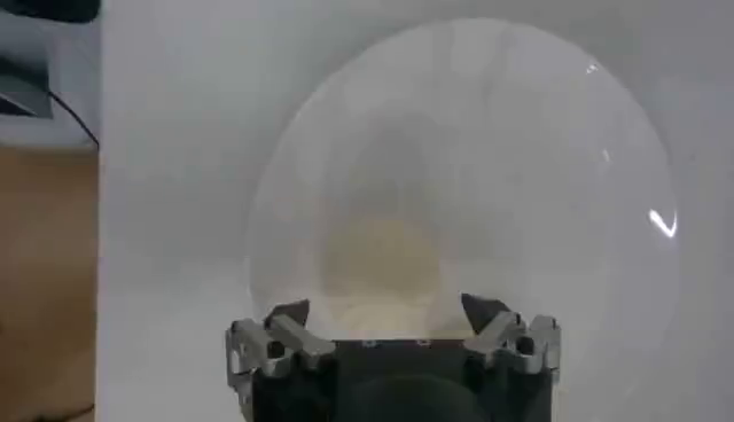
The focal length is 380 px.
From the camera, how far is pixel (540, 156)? About 270 millimeters.
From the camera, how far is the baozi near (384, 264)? About 256 millimeters.
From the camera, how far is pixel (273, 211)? About 237 millimeters.
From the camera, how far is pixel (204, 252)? About 234 millimeters.
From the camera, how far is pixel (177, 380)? About 236 millimeters.
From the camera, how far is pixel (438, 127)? About 254 millimeters.
